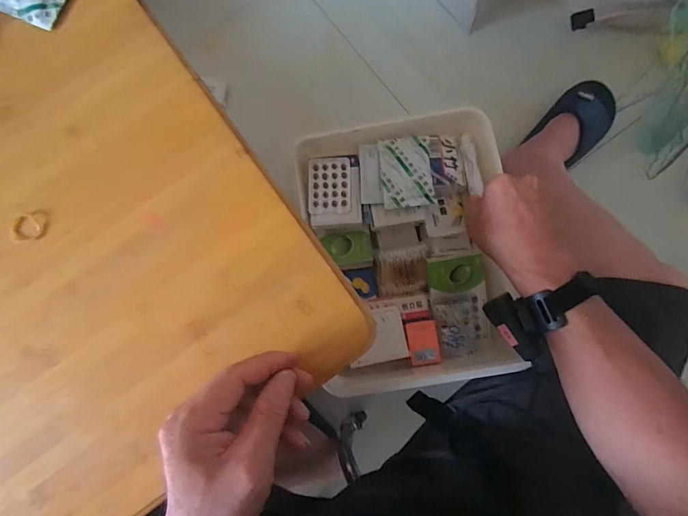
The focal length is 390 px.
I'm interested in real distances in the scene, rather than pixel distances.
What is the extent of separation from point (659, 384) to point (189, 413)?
35.5cm

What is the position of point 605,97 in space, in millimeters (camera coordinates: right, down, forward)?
(554, -339, 825)

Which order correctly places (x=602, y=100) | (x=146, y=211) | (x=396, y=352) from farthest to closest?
1. (x=602, y=100)
2. (x=396, y=352)
3. (x=146, y=211)

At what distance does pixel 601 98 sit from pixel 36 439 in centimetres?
105.6

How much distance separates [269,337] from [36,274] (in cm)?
22.4

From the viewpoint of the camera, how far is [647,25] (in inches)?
32.71

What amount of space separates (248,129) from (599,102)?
2.589 feet

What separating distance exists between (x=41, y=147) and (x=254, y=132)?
65.5cm

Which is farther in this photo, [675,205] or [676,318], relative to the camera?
[675,205]

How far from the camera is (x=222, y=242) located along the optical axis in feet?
1.135

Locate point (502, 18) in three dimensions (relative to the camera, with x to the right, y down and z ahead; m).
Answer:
(0.392, -0.593, 0.962)

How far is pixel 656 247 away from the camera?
864 mm

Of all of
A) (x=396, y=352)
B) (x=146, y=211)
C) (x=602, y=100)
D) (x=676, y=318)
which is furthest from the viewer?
(x=602, y=100)

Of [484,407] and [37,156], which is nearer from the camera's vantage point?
[37,156]

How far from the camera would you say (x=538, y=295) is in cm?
36.5

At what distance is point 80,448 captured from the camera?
1.084ft

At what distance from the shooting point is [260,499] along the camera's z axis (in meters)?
0.250

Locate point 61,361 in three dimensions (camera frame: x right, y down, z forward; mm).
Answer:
(-246, 90, 339)

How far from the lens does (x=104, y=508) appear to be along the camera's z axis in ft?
1.061

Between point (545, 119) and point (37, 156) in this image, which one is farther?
point (545, 119)

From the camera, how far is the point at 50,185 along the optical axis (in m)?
0.367

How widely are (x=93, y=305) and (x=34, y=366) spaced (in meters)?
0.071

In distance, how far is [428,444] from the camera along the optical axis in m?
0.488
